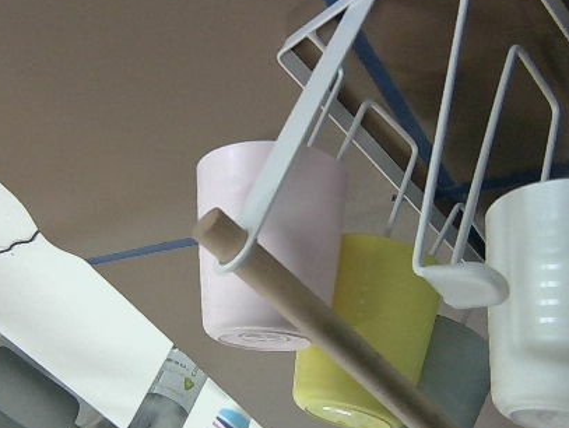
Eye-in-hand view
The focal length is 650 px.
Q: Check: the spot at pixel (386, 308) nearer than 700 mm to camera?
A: Yes.
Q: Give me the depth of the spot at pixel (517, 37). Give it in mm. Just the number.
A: 313
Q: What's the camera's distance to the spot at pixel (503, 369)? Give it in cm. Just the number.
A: 24.6
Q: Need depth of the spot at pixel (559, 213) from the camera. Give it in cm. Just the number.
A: 24.7
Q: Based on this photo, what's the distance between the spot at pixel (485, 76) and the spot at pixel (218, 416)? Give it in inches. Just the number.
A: 33.6
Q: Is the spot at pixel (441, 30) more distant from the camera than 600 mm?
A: No.
